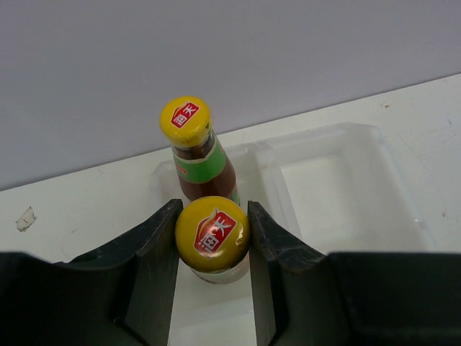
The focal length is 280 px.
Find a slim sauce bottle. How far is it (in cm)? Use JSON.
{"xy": [205, 172], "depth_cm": 21.5}
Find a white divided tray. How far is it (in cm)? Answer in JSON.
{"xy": [328, 183], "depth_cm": 35.2}
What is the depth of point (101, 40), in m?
0.223
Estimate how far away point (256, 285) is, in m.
0.093
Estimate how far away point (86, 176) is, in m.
0.382
